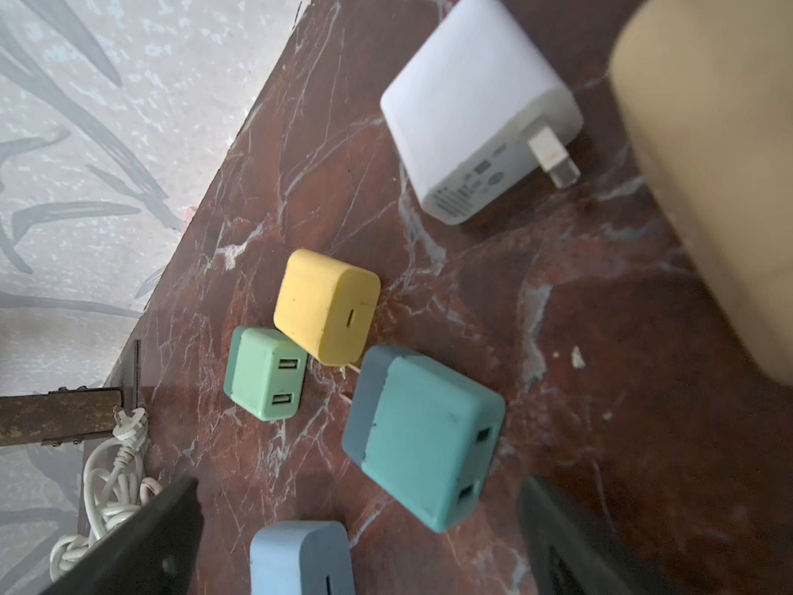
What is the separation between the fingertips and the teal plug at <425, 421>? Round it. Reply in plain English.
=> About 1 in.
